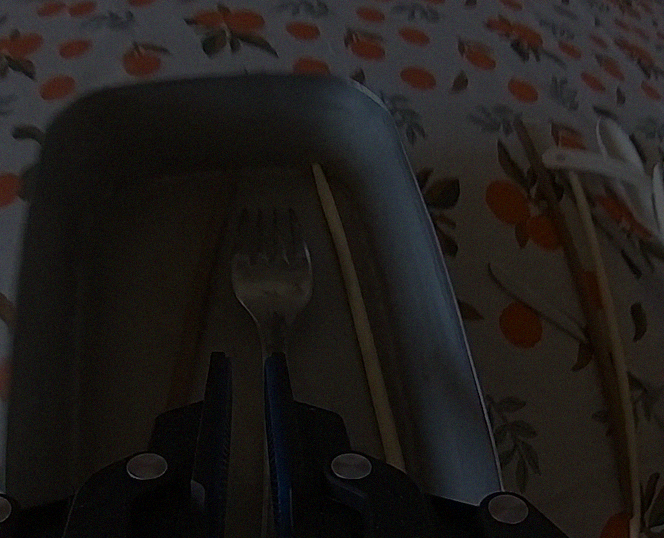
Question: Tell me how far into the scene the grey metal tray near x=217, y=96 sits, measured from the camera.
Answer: 7.0 inches

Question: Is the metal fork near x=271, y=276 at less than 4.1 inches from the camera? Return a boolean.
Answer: False

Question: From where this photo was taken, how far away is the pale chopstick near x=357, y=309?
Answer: 7.3 inches

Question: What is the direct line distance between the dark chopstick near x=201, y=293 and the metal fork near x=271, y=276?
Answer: 1.2 inches

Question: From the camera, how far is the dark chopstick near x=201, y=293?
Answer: 7.2 inches

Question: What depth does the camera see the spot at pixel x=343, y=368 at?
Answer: 7.0 inches

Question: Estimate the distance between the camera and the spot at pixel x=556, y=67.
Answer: 12.2 inches

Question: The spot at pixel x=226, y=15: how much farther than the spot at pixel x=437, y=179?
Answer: 1.9 inches

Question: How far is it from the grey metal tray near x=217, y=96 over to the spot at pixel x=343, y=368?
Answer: 4.3 inches

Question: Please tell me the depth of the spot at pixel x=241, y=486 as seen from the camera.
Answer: 6.0 inches

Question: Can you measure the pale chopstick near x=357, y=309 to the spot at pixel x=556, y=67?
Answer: 9.8 inches

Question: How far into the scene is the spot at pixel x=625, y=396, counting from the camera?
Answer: 7.4 inches

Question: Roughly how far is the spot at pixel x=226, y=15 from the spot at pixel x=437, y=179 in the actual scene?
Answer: 6.7 inches

